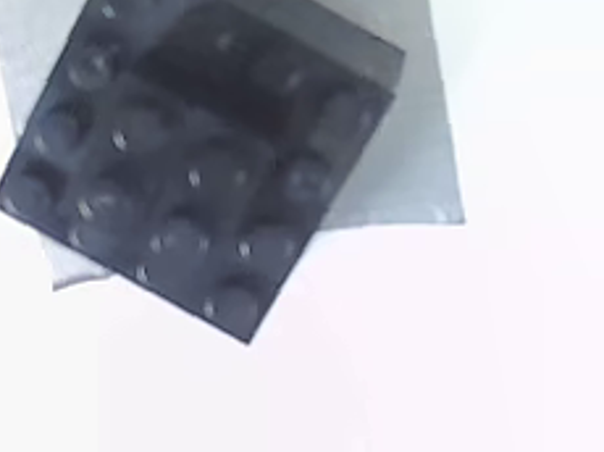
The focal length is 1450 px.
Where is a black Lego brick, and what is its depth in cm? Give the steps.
Pixel: (214, 103)
Edge pixels: (61, 55), (332, 200)
Apparent size = sqrt((332 - 61)^2 + (200 - 55)^2) = 307 px
Real size ≈ 3.2 cm
Depth = focal length * real size / apparent size = 1450 * 3.2 / 307 = 15.1 cm
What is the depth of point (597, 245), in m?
0.165
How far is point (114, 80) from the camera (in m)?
0.144
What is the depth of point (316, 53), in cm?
14.1
